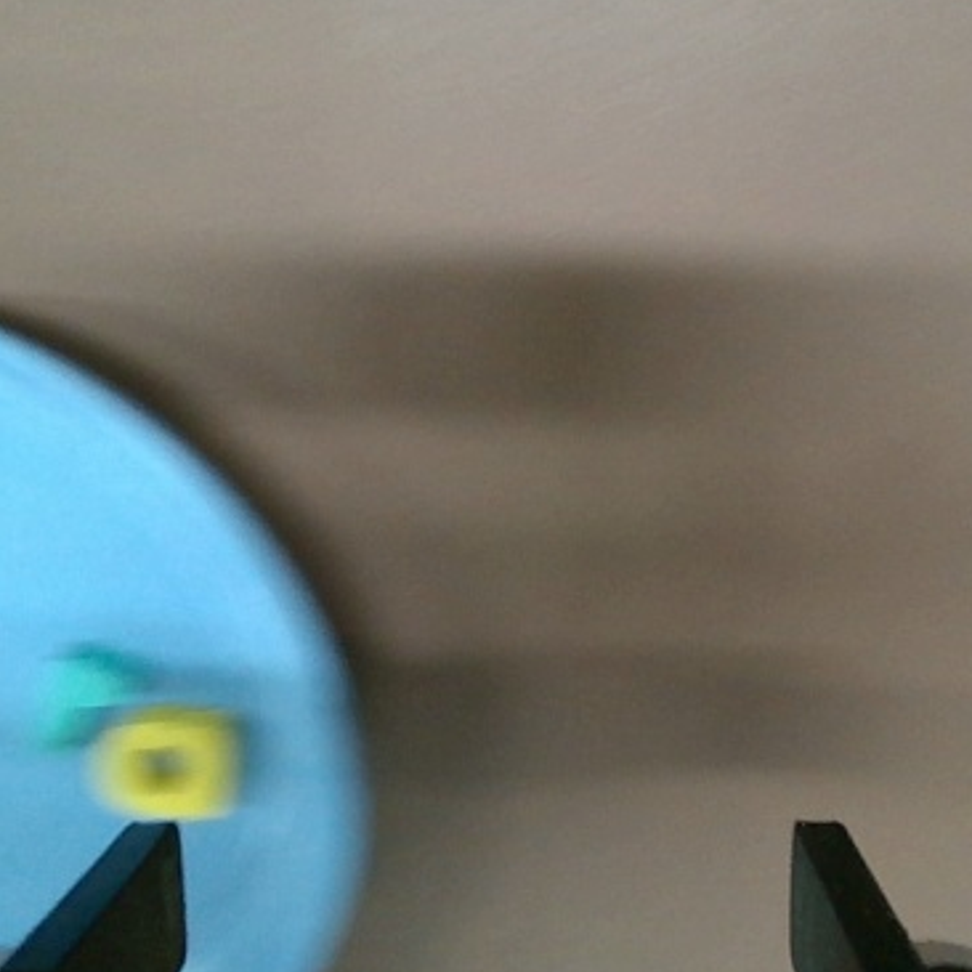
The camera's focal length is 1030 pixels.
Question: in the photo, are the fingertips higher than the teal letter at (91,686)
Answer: No

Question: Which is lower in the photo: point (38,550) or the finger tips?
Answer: The finger tips

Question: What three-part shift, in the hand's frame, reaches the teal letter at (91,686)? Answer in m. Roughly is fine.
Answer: Left: 0.09 m; up: 0.01 m; forward: 0.05 m

